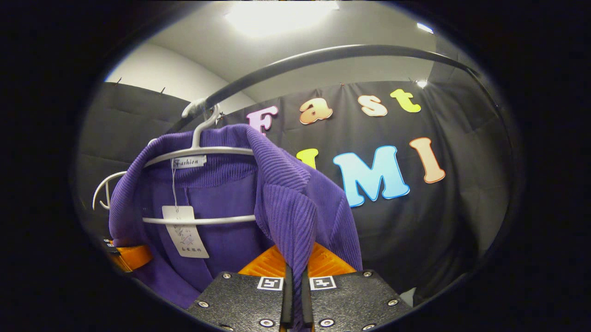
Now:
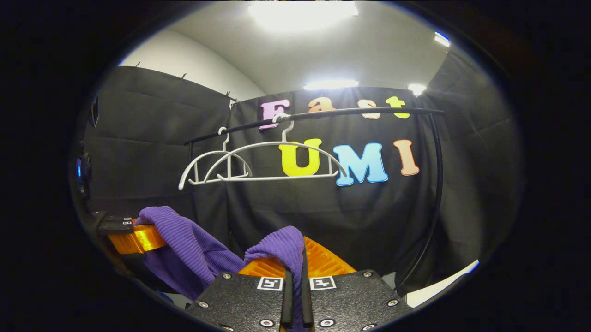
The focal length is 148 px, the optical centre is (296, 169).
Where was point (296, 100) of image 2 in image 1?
[286, 106]
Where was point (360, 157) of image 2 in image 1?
[370, 166]
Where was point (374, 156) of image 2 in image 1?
[388, 163]
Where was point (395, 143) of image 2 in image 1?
[411, 143]
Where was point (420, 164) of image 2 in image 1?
[444, 166]
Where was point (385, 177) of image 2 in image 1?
[405, 189]
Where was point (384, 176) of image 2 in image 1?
[405, 188]
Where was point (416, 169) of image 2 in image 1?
[442, 173]
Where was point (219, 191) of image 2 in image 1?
hidden
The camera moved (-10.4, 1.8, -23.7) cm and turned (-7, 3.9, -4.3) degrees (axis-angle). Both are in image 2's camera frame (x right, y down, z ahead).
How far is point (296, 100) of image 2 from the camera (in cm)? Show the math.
In image 1: (286, 106)
Lens distortion: too large to triangulate
Depth by eye ≈ 118.4 cm
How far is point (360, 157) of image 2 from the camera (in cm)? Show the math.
In image 1: (370, 166)
Lens distortion: too large to triangulate
Depth by eye ≈ 93.8 cm
